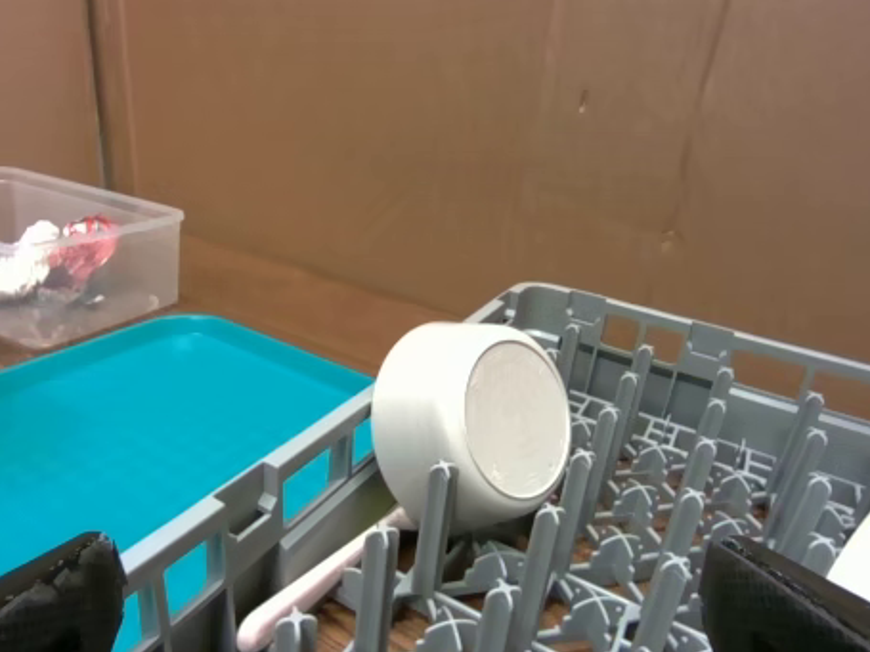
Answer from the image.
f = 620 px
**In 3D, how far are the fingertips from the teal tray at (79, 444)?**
~0.399m

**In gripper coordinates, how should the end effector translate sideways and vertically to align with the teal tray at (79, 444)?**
left: 0.229m, down: 0.170m

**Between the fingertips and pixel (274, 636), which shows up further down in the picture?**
pixel (274, 636)

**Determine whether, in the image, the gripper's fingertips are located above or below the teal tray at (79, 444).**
below

